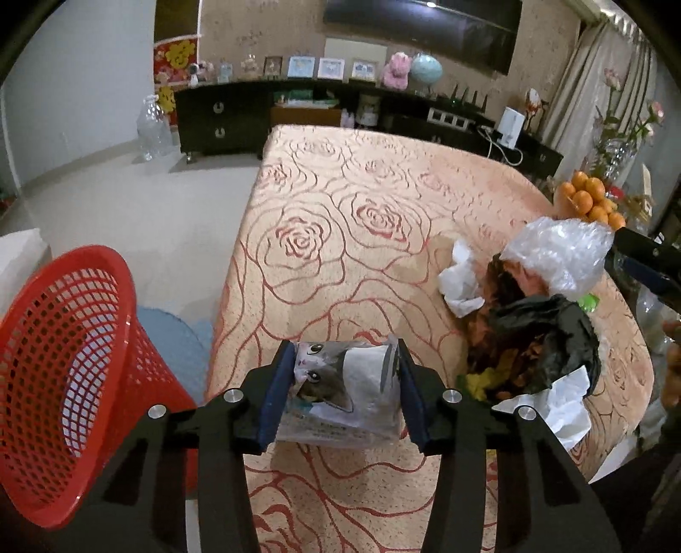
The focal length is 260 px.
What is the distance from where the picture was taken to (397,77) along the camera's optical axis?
3.247 feet

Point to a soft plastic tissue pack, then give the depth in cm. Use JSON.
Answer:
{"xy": [353, 395], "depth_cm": 10.6}

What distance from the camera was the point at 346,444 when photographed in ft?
0.346

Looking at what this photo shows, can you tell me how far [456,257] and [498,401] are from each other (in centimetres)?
14.7

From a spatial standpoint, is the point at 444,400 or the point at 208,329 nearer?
the point at 444,400

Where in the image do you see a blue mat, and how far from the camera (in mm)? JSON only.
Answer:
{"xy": [178, 344], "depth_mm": 270}

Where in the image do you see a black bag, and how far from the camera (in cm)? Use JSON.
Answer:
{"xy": [549, 332], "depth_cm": 9.7}

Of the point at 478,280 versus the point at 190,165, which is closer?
the point at 478,280

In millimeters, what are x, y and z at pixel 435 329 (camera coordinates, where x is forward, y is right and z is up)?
(205, 78, -38)

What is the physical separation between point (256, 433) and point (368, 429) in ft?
0.188

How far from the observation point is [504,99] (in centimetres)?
130.6

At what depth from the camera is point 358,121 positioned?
1303 mm

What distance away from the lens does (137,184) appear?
3.397ft

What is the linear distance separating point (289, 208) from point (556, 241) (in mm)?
263

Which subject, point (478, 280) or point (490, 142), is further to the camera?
point (490, 142)

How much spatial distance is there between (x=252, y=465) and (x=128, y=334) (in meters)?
0.100

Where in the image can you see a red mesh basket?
[64,365]

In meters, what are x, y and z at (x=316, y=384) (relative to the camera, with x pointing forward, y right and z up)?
(0.109, -0.011, -0.044)

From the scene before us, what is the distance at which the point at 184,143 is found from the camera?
1.064 meters

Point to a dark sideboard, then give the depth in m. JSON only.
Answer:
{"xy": [244, 117], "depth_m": 1.051}

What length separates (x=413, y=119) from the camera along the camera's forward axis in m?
1.085

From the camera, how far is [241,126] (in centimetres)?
108.6
